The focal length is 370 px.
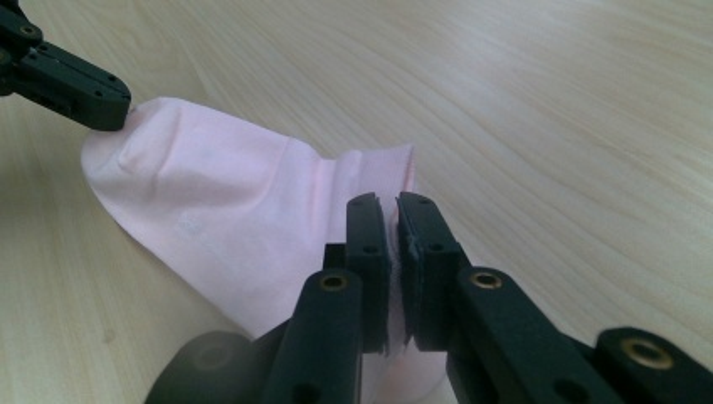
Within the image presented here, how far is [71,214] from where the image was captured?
20.9 centimetres

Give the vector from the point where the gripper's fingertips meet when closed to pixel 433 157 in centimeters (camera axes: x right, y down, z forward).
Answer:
(3.4, -3.1, 9.1)

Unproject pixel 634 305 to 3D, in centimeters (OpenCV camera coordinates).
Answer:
(11.6, 4.3, 15.1)

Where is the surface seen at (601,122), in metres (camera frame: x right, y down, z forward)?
(0.138, -0.045, 0.204)

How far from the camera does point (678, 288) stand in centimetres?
15.3

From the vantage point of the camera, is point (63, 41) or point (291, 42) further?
point (63, 41)

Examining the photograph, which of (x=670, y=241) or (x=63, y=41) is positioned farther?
(x=63, y=41)

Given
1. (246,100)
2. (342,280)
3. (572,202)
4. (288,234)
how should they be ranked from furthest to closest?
(246,100) → (572,202) → (288,234) → (342,280)

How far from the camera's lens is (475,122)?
0.703 feet

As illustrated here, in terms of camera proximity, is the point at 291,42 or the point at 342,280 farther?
the point at 291,42

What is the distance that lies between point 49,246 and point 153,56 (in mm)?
167

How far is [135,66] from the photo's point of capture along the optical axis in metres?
0.285

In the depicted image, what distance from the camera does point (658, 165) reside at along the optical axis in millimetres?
185

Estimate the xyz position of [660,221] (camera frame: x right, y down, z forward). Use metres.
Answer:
(0.142, 0.009, 0.169)

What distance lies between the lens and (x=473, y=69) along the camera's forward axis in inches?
9.37

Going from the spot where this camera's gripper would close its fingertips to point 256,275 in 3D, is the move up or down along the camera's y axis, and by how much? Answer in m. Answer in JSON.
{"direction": "down", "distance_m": 0.024}

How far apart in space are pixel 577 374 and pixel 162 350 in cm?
16.9

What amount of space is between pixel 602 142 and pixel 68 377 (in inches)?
11.22

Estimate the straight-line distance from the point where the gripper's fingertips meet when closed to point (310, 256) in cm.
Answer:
4.4

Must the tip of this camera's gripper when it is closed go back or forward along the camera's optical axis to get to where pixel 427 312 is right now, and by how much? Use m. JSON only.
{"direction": "back", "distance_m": 0.036}

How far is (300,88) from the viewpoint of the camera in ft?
0.811

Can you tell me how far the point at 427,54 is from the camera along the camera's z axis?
9.90 inches

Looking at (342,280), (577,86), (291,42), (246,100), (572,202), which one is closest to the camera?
(342,280)

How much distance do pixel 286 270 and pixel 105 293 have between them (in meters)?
0.104

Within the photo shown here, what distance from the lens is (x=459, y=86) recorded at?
23.1 cm

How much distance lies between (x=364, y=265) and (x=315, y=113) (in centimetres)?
17.5

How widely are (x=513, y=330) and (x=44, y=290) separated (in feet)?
0.740
